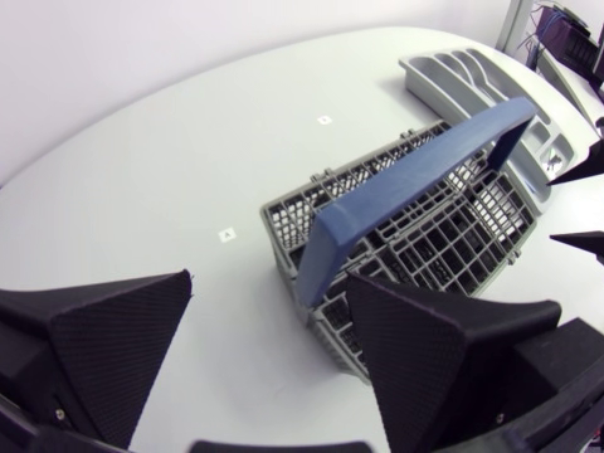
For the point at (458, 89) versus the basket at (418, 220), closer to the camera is the basket at (418, 220).
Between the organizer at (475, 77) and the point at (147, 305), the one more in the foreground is the point at (147, 305).
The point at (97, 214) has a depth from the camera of 0.344 meters.
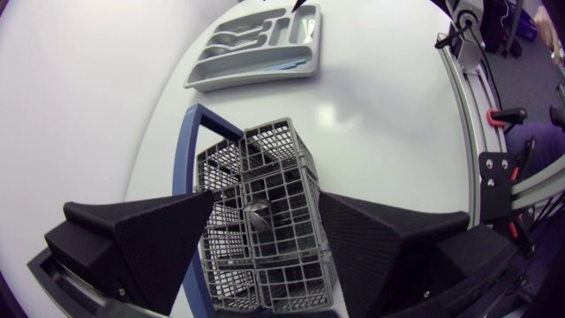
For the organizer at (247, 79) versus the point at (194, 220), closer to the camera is the point at (194, 220).
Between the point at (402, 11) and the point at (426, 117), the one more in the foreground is the point at (426, 117).
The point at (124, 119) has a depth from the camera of 0.547 meters.
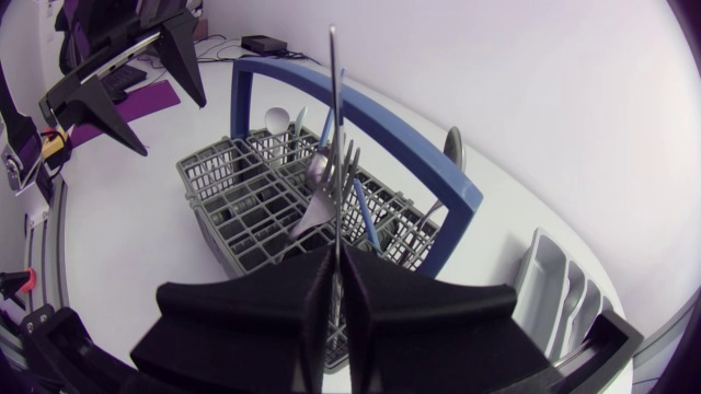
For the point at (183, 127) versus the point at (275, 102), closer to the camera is the point at (183, 127).
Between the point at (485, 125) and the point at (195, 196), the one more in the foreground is the point at (195, 196).
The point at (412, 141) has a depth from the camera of 0.103 meters.
